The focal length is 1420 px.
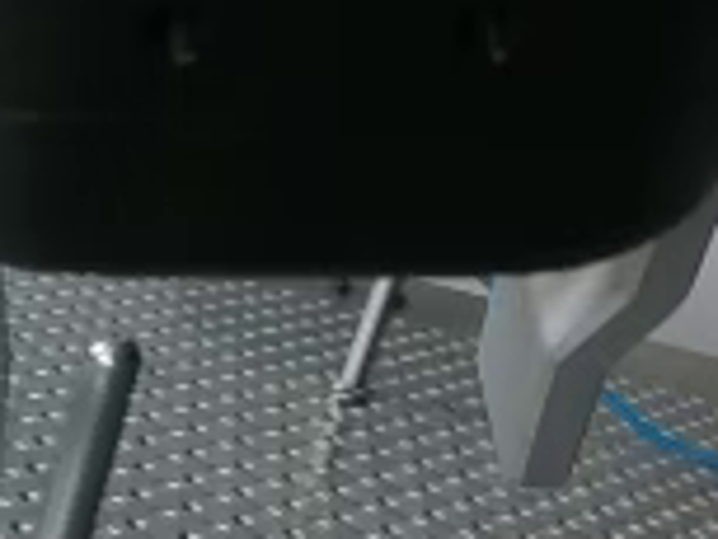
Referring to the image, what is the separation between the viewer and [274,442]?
59.3 centimetres

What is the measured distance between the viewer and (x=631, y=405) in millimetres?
740

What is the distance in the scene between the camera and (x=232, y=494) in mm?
544

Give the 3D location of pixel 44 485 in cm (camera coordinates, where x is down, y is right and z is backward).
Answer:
(7.9, -11.4, -50.8)

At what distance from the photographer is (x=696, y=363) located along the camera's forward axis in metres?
0.824

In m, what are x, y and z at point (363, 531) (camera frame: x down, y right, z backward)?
(0.102, 0.002, -0.552)

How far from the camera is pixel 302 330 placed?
27.60 inches

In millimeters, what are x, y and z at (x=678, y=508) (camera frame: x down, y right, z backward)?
(107, 140, -653)

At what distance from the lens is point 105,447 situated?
29.2 cm

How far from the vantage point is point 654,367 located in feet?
2.608

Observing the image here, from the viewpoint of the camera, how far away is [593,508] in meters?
0.628

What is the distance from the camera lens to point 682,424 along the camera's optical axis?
0.742 meters
